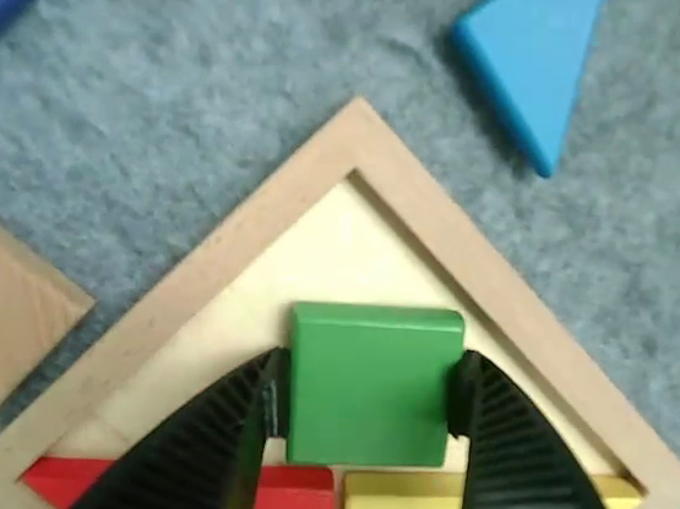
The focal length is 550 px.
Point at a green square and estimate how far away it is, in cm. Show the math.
Pixel: (377, 337)
Edges: (370, 465), (377, 305)
Size in the image = sqrt((377 - 370)**2 + (465 - 305)**2) = 160 px
Actual size ~ 3.5 cm
Distance = focal length * actual size / size in the image = 550 * 3.5 / 160 = 12.0 cm
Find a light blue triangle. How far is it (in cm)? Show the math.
Pixel: (538, 60)
Edges: (452, 41), (581, 74)
Size in the image = sqrt((581 - 452)**2 + (74 - 41)**2) = 133 px
Actual size ~ 2.4 cm
Distance = focal length * actual size / size in the image = 550 * 2.4 / 133 = 9.9 cm
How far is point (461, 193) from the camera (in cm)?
11.5
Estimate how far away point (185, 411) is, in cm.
9.9
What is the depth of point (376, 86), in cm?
10.8
